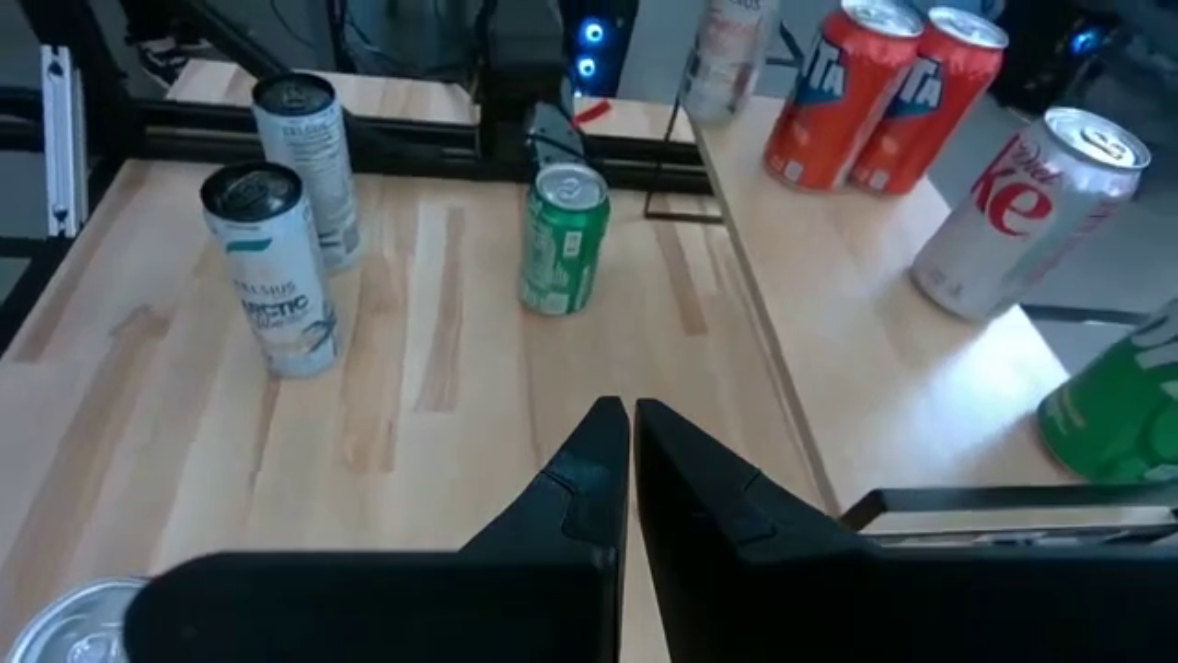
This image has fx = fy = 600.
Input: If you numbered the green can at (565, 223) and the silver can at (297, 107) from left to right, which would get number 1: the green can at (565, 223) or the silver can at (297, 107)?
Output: the silver can
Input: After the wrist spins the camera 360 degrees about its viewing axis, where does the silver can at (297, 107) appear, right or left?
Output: left
